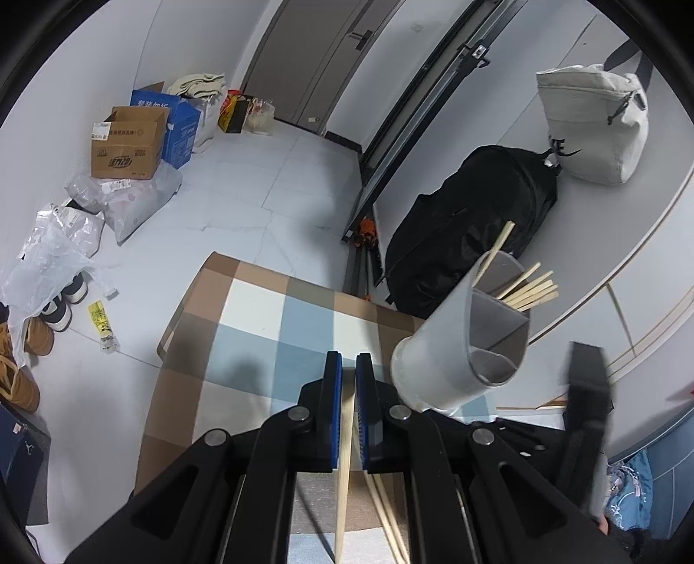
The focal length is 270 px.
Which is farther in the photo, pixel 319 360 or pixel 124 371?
pixel 124 371

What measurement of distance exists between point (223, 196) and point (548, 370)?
1.350 metres

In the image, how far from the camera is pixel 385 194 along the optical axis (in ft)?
4.321

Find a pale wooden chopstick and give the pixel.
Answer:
(342,477)

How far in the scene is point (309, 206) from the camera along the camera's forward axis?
1.258 m

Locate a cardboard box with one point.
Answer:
(129, 143)

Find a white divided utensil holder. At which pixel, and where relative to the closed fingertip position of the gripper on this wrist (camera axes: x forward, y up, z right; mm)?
(460, 347), offset (89, -11, 101)

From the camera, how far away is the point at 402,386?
286 millimetres

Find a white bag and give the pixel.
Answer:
(594, 126)

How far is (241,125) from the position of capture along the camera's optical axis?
1.416 metres

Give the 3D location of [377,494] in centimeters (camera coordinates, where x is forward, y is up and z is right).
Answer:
(20.5, -19.1, 3.0)

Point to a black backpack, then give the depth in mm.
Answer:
(469, 243), 458 mm

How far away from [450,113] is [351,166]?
1.070 m

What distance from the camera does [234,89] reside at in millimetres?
1620

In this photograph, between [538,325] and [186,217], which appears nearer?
[538,325]

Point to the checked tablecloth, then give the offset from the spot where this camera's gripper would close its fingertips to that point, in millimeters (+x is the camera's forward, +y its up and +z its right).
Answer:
[268, 334], offset (137, -5, -80)

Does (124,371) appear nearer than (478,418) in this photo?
No

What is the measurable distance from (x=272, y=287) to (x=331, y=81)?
227.0 centimetres

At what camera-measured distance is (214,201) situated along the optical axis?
0.962 metres

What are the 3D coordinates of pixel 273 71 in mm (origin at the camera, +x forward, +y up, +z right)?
(1595, 1896, -620)

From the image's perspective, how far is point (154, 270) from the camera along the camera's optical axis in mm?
661

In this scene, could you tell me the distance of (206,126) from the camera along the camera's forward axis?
40.00 inches

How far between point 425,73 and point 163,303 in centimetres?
216.8
